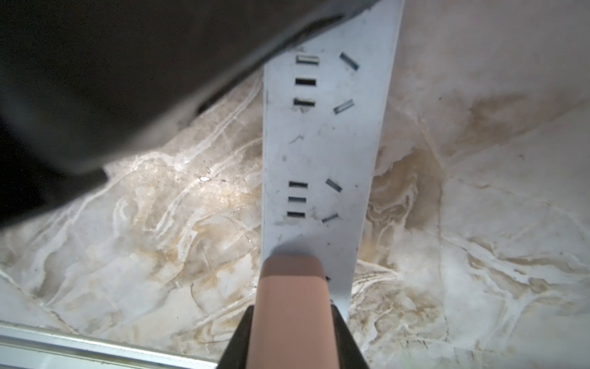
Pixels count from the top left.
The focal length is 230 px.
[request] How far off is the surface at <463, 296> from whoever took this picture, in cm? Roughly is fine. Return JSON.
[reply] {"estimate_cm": 15}
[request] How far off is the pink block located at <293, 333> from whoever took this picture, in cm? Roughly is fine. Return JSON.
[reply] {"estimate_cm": 7}
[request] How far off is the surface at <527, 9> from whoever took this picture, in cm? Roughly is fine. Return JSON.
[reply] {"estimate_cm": 10}
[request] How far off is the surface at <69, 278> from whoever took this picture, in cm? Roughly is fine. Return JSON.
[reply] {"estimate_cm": 14}
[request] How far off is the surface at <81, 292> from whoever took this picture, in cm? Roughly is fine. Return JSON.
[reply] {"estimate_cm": 14}
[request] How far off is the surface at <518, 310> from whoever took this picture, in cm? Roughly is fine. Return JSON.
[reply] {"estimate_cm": 15}
